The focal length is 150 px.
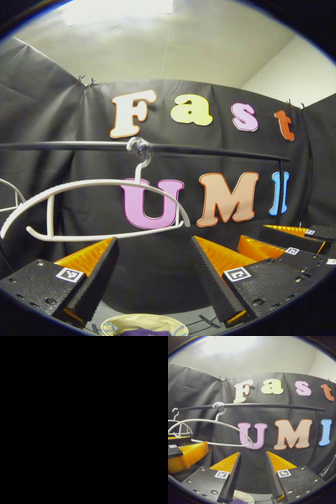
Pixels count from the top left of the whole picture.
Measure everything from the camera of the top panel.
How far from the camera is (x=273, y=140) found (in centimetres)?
71.5

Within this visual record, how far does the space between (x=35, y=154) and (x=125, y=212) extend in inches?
20.26

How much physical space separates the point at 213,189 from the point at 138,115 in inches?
21.86

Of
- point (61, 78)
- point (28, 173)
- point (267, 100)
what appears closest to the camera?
point (28, 173)

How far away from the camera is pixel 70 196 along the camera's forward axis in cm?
63.7

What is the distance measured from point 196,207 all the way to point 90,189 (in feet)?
1.685

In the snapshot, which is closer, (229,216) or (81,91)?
(229,216)

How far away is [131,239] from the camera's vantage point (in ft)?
1.974

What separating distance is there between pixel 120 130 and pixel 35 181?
50.2 cm

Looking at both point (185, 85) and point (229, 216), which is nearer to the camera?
point (229, 216)

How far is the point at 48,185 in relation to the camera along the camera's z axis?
528 mm

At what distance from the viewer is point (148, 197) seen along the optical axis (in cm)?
65.6

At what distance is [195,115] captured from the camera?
0.718 meters

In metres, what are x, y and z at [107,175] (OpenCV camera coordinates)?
(-0.288, 0.039, 0.677)

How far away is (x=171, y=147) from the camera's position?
0.245m

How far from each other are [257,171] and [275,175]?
143 mm

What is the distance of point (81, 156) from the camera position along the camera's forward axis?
26.97 inches

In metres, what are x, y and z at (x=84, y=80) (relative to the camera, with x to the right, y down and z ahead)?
(-0.576, -0.720, 0.760)

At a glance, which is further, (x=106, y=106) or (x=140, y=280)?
(x=106, y=106)

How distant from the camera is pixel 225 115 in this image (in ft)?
2.345

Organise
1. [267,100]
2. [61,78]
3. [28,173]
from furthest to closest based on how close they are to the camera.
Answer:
[267,100] > [61,78] > [28,173]

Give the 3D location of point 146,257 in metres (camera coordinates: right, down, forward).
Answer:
(-0.093, 0.484, 0.589)

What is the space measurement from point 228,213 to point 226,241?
0.175 meters
